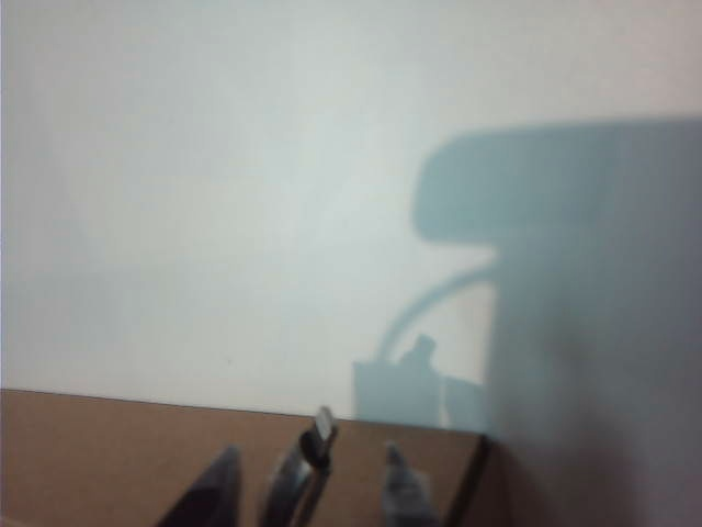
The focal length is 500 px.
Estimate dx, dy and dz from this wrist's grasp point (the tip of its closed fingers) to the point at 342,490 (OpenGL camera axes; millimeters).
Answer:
(5, -22, -39)

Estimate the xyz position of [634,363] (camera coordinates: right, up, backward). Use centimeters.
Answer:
(6.4, -2.3, -11.8)

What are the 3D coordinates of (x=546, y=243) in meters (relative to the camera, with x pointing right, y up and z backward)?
(0.044, 0.005, -0.119)

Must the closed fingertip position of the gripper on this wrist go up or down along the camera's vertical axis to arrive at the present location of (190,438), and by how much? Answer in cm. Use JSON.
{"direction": "down", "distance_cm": 2.5}

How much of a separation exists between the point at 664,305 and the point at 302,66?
4.20 inches

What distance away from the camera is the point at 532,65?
108 millimetres

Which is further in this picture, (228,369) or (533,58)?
(228,369)

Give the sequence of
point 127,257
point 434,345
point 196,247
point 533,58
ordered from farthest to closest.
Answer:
point 127,257
point 196,247
point 434,345
point 533,58

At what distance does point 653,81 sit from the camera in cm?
9.9

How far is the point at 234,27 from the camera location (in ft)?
0.463

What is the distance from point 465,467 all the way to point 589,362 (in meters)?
0.042

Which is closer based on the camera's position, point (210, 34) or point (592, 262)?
point (592, 262)

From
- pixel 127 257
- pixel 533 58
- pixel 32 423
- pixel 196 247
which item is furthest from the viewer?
pixel 32 423

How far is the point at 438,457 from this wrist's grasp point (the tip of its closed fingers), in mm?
55

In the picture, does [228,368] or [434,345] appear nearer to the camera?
[434,345]

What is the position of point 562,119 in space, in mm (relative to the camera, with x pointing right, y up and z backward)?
(44, 32, -109)

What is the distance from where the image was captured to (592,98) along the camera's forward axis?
10.5 centimetres

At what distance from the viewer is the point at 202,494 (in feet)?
0.265

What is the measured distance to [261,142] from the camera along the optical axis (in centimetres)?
14.9

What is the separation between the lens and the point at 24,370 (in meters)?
0.272

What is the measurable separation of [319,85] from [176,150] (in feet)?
0.201

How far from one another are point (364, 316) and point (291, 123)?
0.198ft

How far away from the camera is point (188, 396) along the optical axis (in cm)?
20.6

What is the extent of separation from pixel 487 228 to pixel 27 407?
0.803 ft

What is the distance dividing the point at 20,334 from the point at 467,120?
25.8cm

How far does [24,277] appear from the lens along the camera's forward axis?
24.0cm

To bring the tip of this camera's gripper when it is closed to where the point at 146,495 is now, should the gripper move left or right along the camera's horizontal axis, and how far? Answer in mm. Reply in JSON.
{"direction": "left", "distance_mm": 57}
